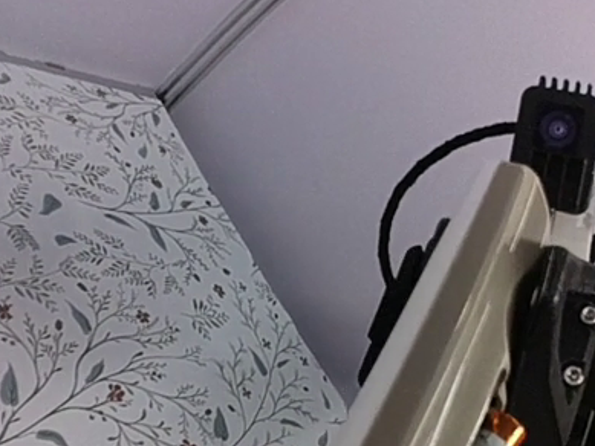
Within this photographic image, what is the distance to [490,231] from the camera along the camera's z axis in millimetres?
105

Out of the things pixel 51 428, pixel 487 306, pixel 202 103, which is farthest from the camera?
pixel 202 103

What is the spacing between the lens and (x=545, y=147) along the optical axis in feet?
0.615

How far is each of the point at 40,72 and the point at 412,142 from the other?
18.25 inches

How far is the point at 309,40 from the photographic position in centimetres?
71.0

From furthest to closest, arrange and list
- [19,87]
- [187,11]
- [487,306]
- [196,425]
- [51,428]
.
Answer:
[187,11]
[19,87]
[196,425]
[51,428]
[487,306]

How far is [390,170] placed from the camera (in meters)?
0.658

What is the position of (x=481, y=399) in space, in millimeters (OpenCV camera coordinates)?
(34, 33, 89)

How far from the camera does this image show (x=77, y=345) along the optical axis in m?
0.377

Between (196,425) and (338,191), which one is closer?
(196,425)

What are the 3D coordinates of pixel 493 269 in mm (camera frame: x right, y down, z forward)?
(39, 9, 99)

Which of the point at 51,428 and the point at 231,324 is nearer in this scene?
the point at 51,428

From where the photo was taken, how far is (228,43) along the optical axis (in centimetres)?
75.8

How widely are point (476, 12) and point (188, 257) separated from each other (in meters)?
0.463

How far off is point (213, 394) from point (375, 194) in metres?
0.337

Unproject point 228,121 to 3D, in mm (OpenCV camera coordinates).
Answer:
(-104, -151, 769)

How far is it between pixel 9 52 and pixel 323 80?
0.408 metres

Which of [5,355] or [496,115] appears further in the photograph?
[496,115]

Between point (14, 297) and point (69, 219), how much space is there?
0.115 metres

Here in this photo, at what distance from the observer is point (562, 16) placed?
1.822 feet

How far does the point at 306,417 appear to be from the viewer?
21.19 inches

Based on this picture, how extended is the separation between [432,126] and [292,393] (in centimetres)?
36.5

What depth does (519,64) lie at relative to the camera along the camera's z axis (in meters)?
0.583
